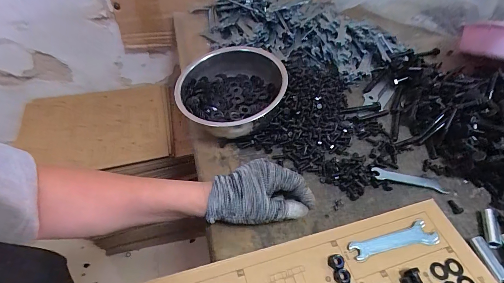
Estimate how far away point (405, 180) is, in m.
0.41
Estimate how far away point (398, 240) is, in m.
0.34
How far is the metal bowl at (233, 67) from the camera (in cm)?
46.6
